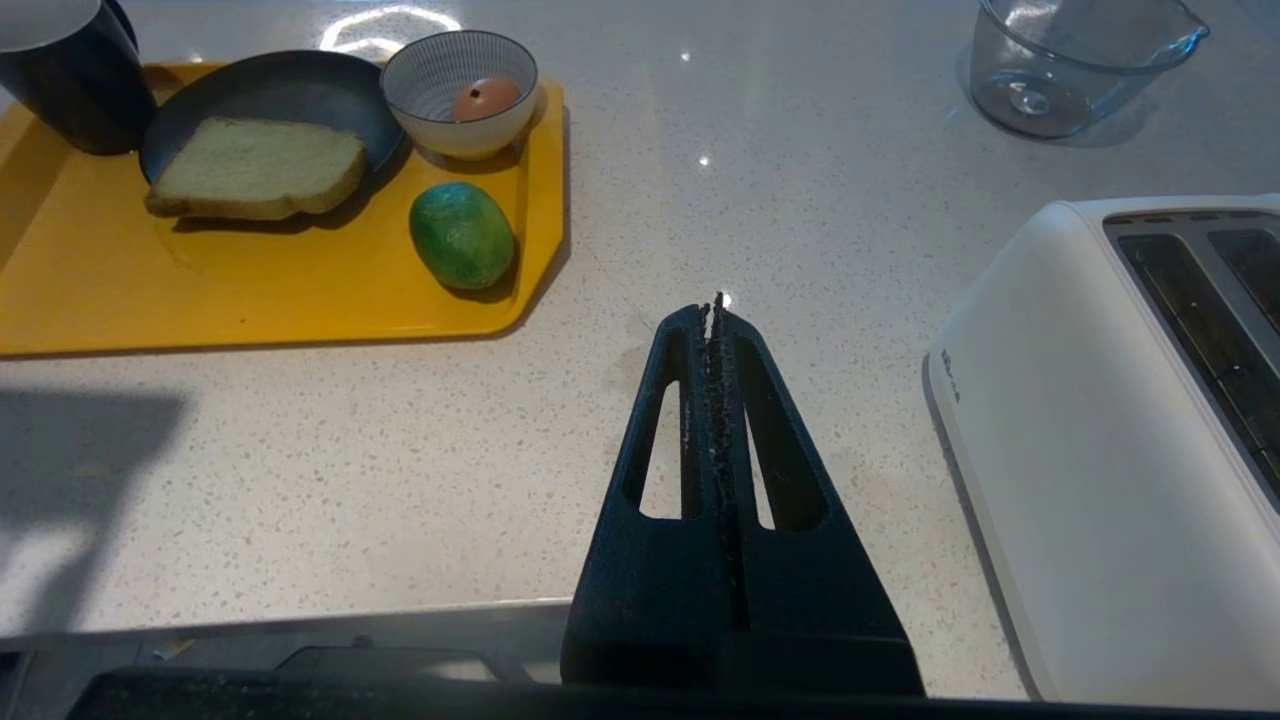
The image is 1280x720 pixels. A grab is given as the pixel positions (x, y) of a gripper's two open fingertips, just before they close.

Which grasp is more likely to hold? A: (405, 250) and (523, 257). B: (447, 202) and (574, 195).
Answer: A

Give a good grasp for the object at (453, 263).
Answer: [[401, 261], [525, 230]]

